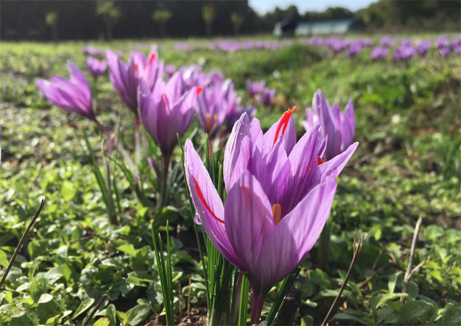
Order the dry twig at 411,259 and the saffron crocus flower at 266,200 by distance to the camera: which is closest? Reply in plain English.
It's the saffron crocus flower.
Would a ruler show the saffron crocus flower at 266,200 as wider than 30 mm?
Yes
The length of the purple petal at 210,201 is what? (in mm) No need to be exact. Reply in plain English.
It's about 43 mm long.
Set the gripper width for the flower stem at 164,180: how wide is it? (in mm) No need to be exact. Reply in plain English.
Around 3 mm across.
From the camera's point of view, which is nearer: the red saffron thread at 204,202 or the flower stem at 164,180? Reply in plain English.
I'd say the red saffron thread.
